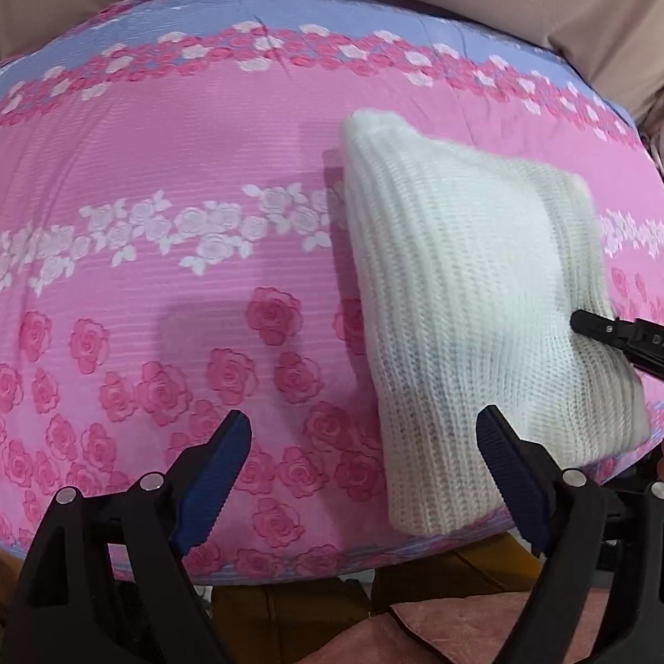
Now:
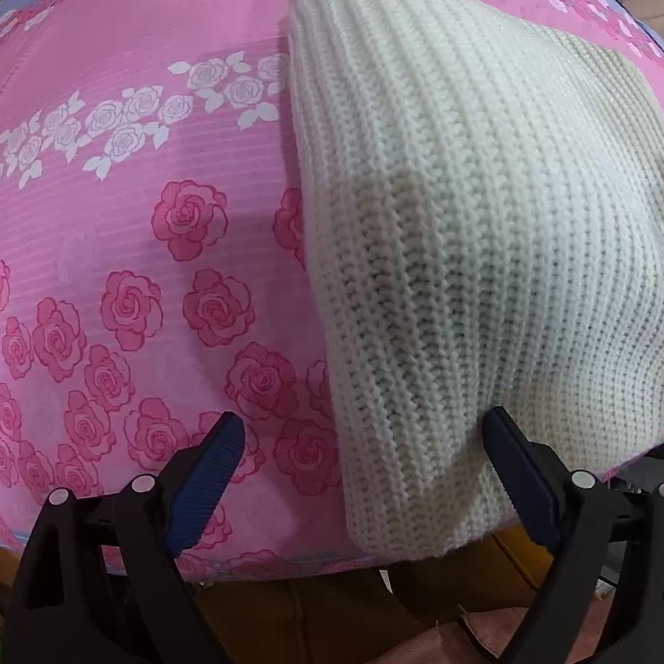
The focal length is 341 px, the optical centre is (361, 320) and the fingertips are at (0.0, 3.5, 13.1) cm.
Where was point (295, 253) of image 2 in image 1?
[349, 344]
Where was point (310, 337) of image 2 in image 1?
[360, 398]
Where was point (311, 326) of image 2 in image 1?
[361, 392]
